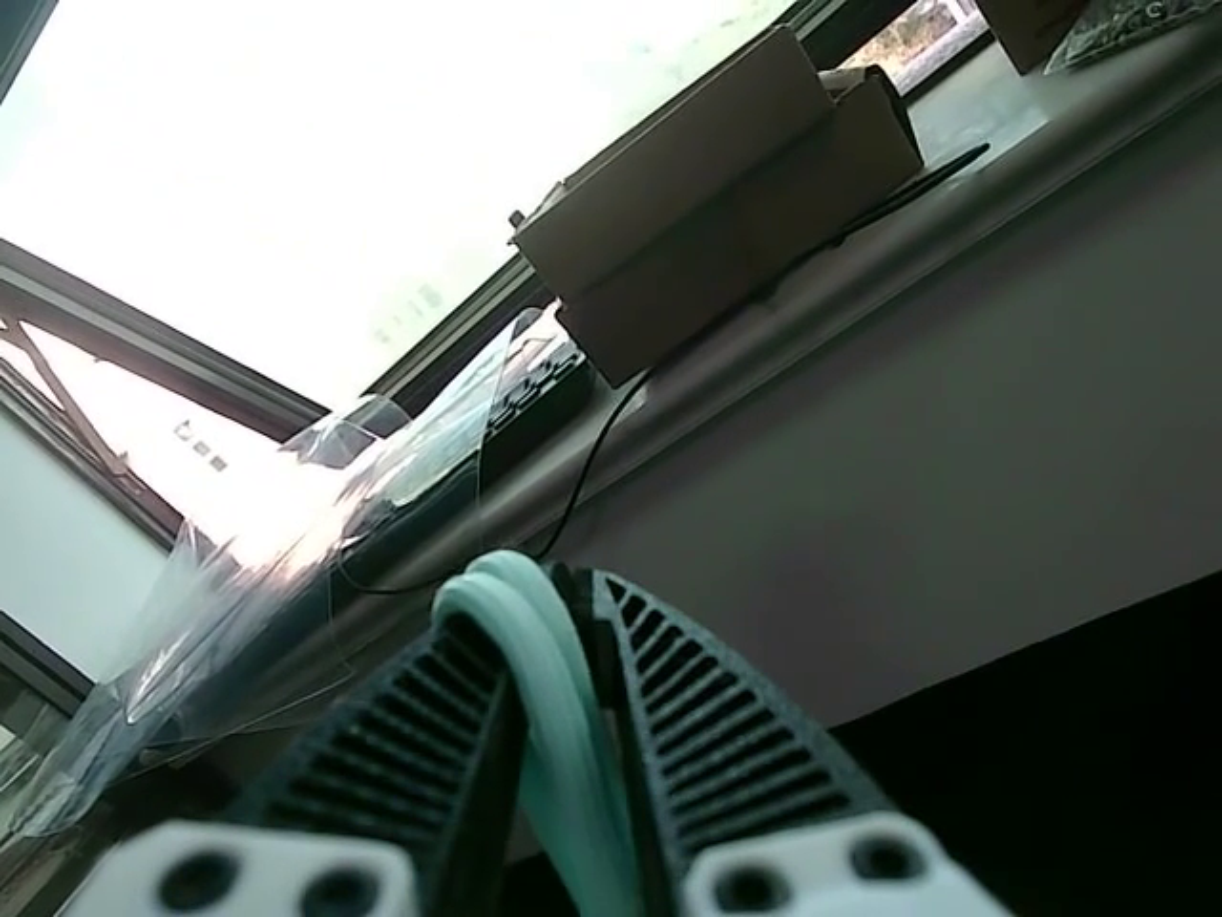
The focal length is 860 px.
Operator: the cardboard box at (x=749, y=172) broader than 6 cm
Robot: yes
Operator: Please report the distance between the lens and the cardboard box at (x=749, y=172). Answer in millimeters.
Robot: Maybe 379 mm.
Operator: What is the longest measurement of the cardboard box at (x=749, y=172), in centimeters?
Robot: About 17.2 cm.
